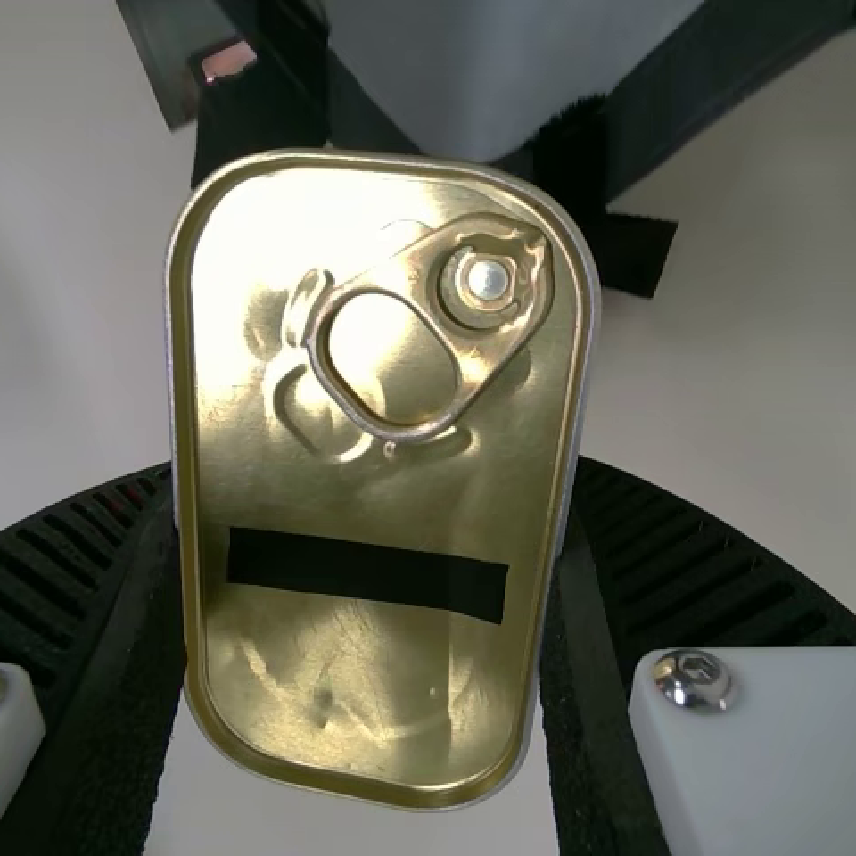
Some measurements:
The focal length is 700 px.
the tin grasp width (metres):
0.053
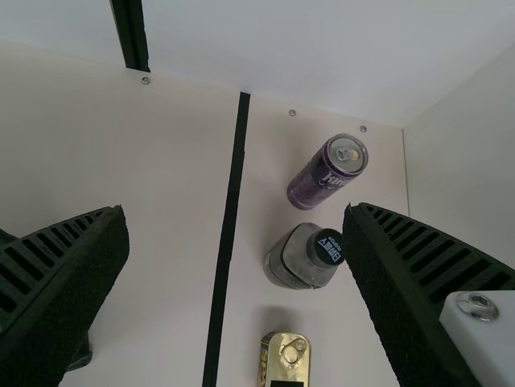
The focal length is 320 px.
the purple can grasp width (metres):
0.053
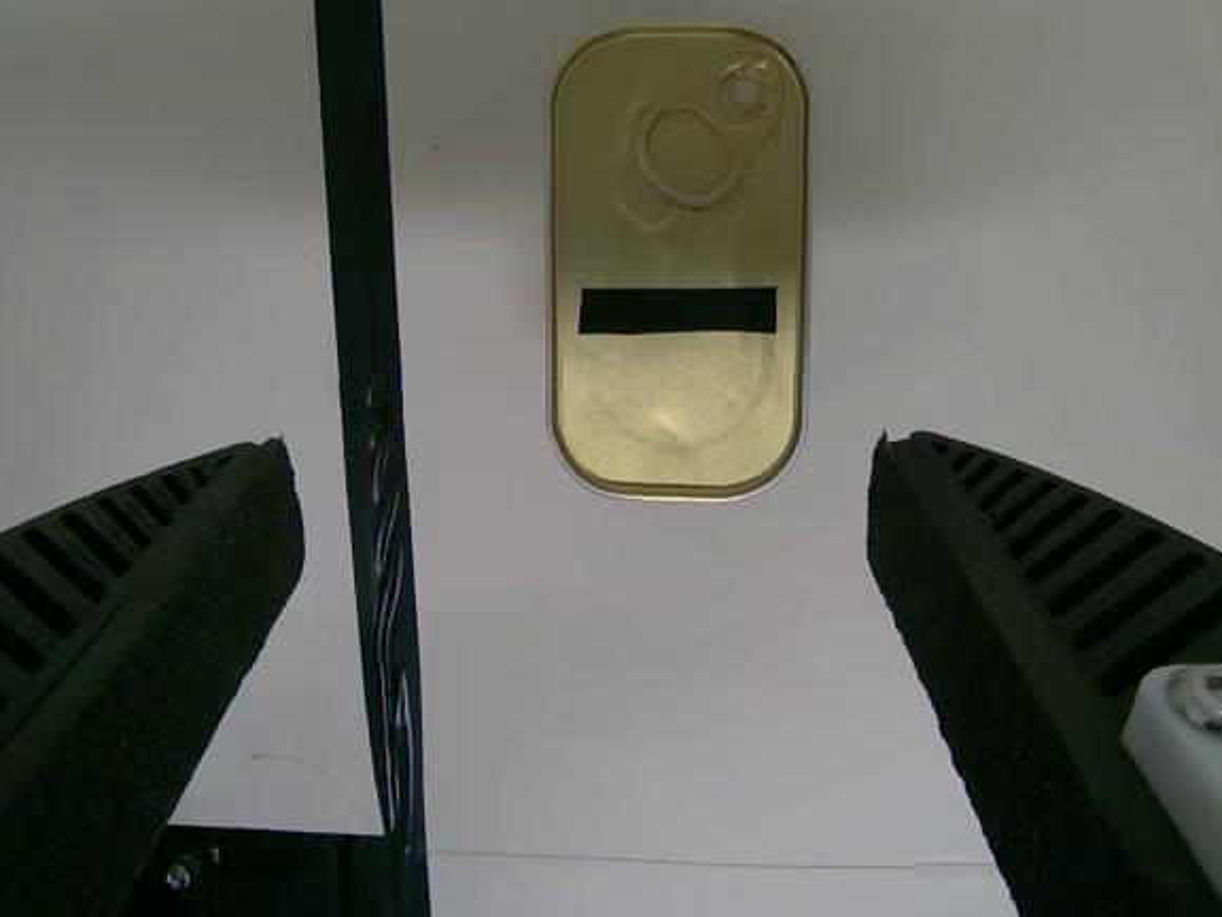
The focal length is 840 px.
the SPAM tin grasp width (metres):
0.055
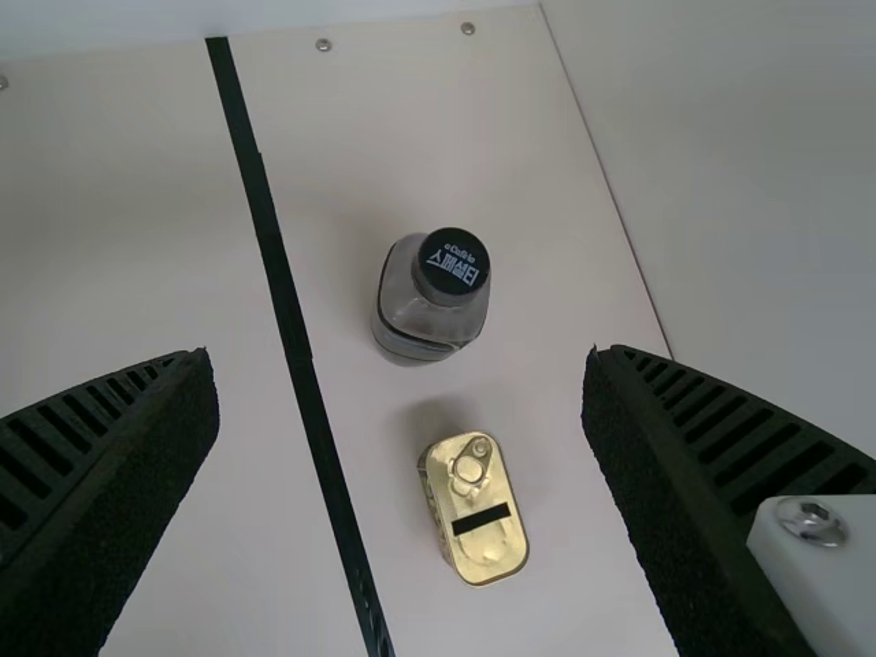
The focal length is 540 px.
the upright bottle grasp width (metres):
0.065
